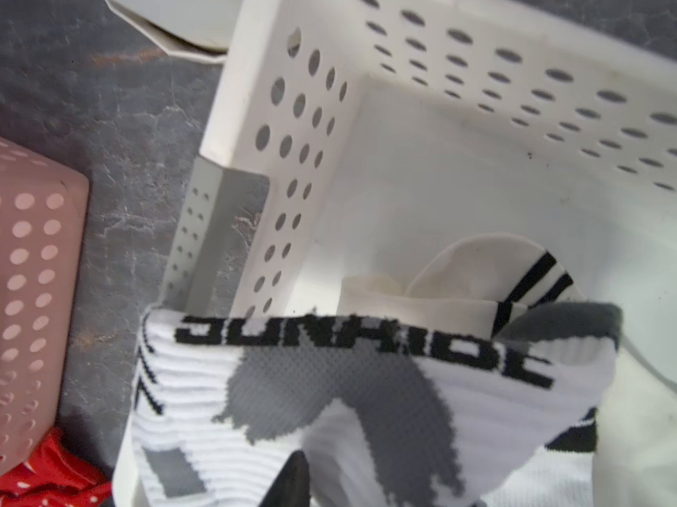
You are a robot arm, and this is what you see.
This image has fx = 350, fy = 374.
Give the horizontal offset in the image from the fingertips to the white basket seen at x=565, y=105. Measure in millimetres. Leave out the unit. Use signs: + is left. -> -65
Gripper-frame vertical error to the white basket seen at x=565, y=105 (millimetres)? Leave out the unit. Use signs: + is down. -> -83
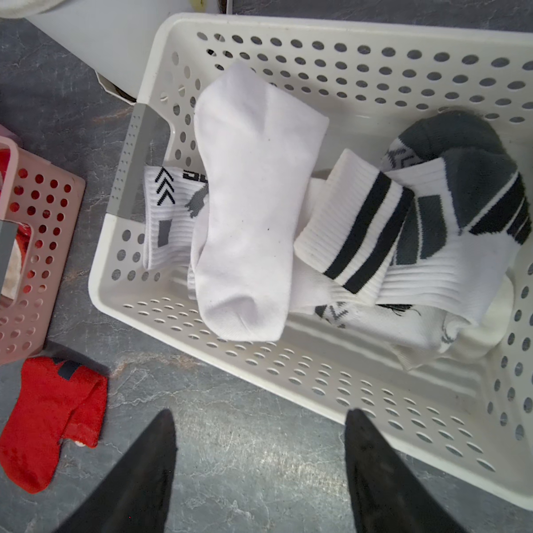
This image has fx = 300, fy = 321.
Give the horizontal offset in the image from the fingertips to the white basket seen at x=336, y=393. Measure in millimetres. Leave out the unit. Positive means left. -> -48
